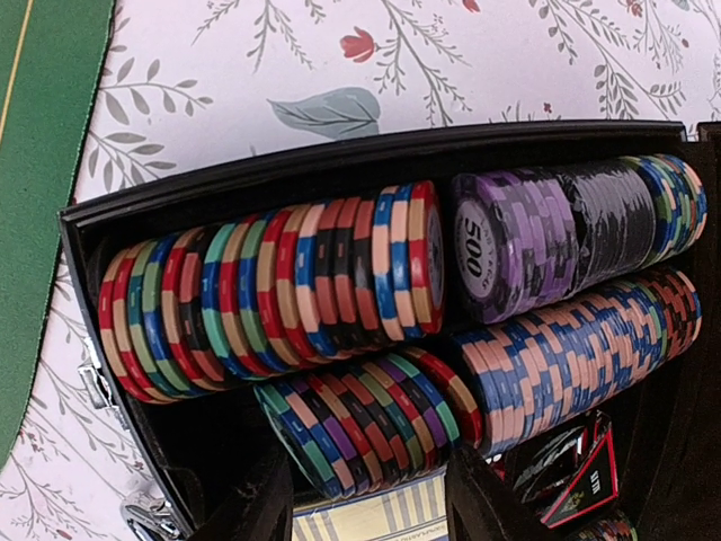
Q: hey which is further back, the surface at [588, 451] or the surface at [543, 413]
A: That's the surface at [588, 451].
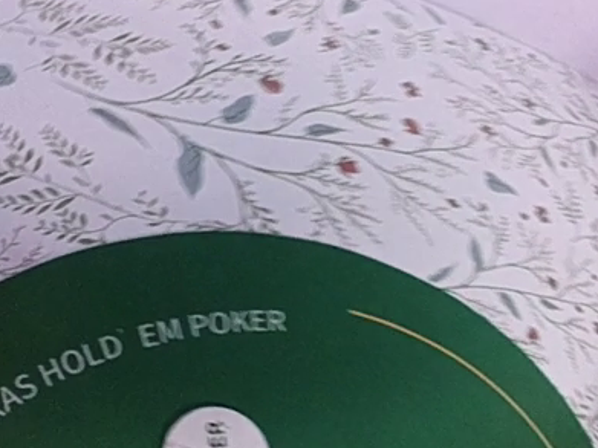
Q: hey which is further back, the surface at [366, 14] or the surface at [110, 427]
A: That's the surface at [366, 14].
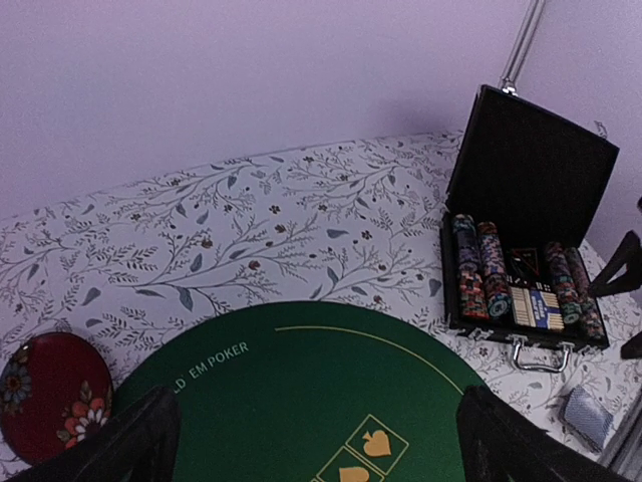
Q: hey which is further back, the surface at [64, 39] or the surface at [589, 96]
A: That's the surface at [589, 96].
